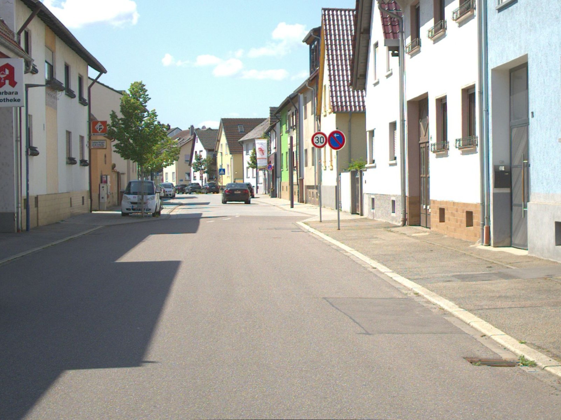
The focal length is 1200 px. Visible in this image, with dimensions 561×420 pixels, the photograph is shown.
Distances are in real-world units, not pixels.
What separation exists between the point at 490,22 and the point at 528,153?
116 inches

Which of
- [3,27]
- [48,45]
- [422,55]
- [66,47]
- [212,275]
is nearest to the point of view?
[212,275]

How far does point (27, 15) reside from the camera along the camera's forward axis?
36.1 meters

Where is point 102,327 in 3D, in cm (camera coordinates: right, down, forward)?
(-185, 122, 1253)

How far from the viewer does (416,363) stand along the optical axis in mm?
10183

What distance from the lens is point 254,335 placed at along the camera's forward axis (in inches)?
458

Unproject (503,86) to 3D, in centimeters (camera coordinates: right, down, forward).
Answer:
(445, -245, 2395)

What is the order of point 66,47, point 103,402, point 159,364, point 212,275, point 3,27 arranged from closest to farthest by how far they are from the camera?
point 103,402
point 159,364
point 212,275
point 3,27
point 66,47

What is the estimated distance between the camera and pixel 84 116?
51064mm

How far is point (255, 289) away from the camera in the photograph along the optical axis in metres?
16.6

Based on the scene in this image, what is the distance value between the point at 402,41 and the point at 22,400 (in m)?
27.9

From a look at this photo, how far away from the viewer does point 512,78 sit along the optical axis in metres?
23.9

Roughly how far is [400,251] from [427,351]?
13.6 m

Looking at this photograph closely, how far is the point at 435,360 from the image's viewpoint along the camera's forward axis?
10.4m

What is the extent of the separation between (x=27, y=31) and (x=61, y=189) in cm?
835

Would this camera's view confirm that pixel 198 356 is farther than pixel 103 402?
Yes

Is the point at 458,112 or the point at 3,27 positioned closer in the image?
the point at 458,112

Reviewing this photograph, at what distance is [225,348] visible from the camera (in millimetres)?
11048

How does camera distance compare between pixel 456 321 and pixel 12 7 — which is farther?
pixel 12 7

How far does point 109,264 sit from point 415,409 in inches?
573

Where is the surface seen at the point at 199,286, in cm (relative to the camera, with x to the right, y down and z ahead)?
(-115, 108, 1708)

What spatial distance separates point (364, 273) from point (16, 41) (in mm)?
15048

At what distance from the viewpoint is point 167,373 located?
960 centimetres
